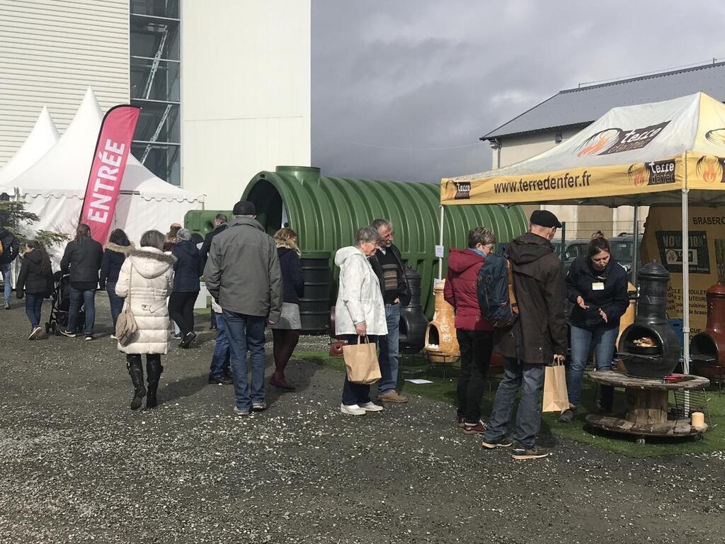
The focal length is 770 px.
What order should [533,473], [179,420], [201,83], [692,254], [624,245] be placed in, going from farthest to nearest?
[201,83], [624,245], [692,254], [179,420], [533,473]

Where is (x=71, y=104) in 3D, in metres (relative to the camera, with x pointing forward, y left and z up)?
(28.81, 10.86, 6.24)

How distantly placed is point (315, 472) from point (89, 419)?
8.60ft

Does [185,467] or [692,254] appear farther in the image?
[692,254]

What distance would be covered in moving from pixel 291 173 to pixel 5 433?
29.7ft

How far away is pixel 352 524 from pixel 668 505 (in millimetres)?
2037

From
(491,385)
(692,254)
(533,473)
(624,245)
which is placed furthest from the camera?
(624,245)

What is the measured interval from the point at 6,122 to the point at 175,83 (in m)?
6.53

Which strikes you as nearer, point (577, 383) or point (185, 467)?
point (185, 467)

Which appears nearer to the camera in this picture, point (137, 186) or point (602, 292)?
point (602, 292)

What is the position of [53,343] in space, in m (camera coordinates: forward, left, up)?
(11.72, 4.69, -1.09)

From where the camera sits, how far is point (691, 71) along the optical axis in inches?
1599

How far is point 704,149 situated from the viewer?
7.16 metres

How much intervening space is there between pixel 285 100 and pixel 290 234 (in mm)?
22414

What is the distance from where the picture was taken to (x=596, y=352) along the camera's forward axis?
725 cm

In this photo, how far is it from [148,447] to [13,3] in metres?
26.8

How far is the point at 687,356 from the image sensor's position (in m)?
6.85

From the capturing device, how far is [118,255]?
11.9 m

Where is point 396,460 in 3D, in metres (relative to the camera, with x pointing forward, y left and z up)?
(5.77, -0.26, -1.40)

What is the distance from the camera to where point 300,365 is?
32.7 ft

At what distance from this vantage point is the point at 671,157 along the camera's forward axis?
6.98 m

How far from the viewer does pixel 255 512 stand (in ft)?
15.3

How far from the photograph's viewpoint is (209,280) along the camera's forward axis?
7.06m
